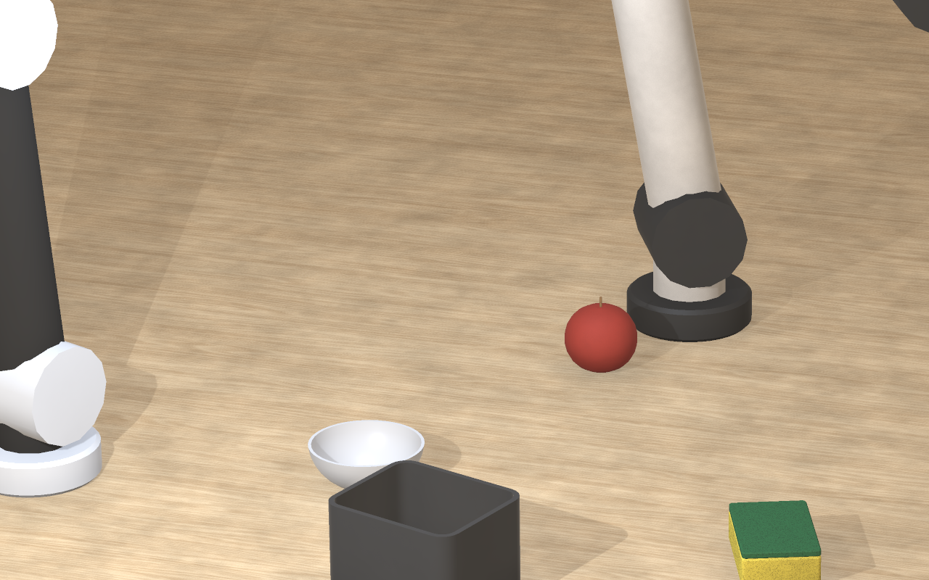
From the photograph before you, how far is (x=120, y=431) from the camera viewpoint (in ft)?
13.439

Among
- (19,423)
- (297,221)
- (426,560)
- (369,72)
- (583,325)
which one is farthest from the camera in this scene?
(369,72)

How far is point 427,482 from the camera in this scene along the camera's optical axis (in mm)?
3795

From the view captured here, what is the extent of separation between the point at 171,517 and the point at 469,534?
1.189 ft

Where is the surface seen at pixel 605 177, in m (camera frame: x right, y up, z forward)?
(0.158, 0.126, 4.740)

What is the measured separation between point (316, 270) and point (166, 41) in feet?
2.668

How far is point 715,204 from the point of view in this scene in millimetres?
4242

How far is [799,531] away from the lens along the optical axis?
12.390 feet

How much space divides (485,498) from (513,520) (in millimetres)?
46

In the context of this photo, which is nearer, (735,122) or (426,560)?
(426,560)

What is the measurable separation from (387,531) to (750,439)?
50.9 cm

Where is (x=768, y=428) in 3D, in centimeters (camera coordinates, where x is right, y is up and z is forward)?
(29.3, -13.4, 407.9)

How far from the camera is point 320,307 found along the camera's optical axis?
172.75 inches

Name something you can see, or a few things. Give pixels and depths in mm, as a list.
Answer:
- bowl (362, 449): 4009 mm

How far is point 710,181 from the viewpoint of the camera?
426.1 cm

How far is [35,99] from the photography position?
5020 millimetres

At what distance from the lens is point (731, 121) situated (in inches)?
193.39

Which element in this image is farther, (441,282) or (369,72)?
(369,72)
